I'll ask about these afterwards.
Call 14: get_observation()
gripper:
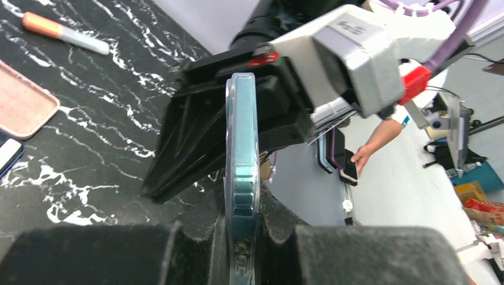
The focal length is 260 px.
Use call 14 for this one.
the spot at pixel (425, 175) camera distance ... 93.2 inches
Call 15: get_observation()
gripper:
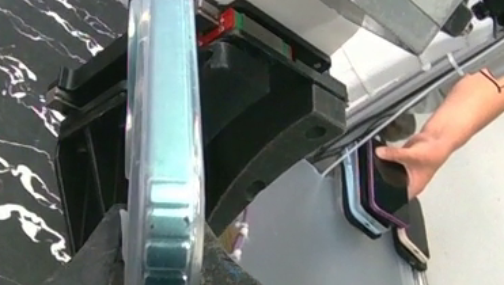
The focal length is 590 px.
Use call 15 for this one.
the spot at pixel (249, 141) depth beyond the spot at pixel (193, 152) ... 5.0 inches
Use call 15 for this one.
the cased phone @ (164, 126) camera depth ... 3.6 inches
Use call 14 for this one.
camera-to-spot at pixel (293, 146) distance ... 32.2 inches
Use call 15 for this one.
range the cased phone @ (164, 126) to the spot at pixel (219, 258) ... 1.0 inches
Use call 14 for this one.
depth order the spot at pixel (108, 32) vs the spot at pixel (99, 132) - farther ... the spot at pixel (108, 32)
